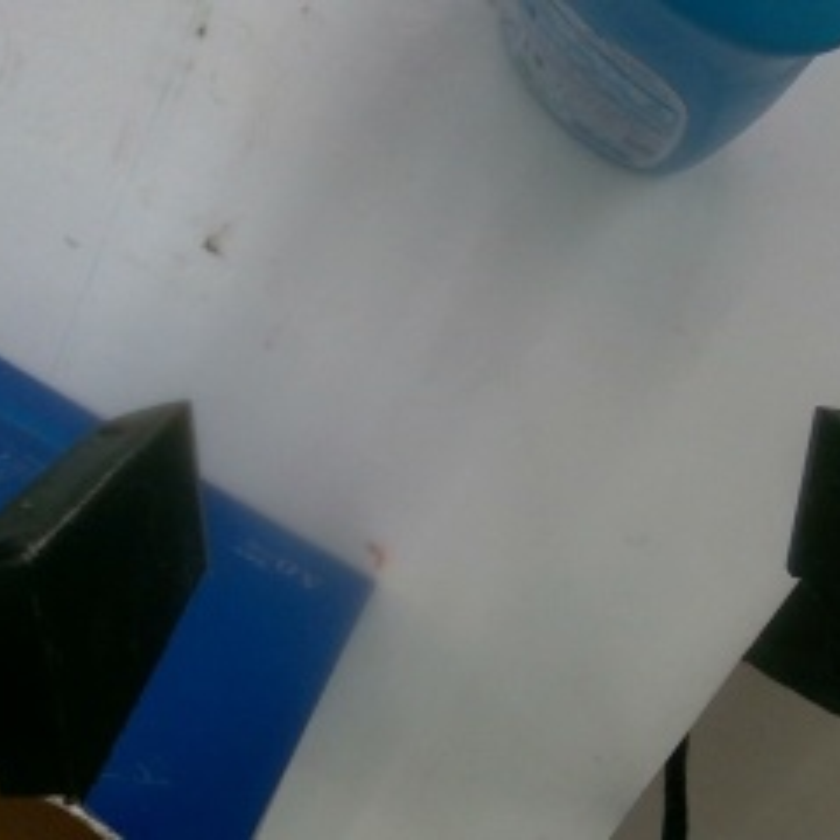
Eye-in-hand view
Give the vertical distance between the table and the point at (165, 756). 13.2 cm
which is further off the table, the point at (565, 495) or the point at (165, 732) The point at (165, 732)
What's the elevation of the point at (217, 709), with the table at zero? 10.9 cm
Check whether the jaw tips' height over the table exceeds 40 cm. No
